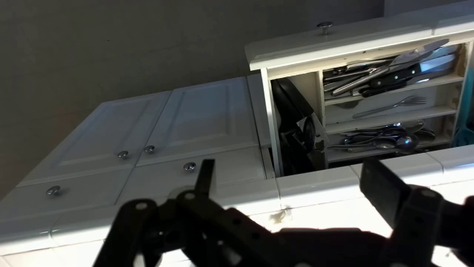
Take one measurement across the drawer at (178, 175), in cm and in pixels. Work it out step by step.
Actual span ≈ 32.9 cm
Endpoints: (125, 185), (261, 162)
Apparent span = √((261 − 125)² + (185 − 162)²) = 138 px
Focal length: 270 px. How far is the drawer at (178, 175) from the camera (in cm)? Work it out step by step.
Distance from the camera = focal length × actual span / apparent span = 270 × 32.9 / 138 = 64.4 cm
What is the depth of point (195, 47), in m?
1.167
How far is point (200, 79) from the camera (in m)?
1.238
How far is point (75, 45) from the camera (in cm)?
116.2
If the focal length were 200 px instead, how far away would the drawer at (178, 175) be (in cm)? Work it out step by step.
Distance from the camera = focal length × actual span / apparent span = 200 × 32.9 / 138 = 47.7 cm
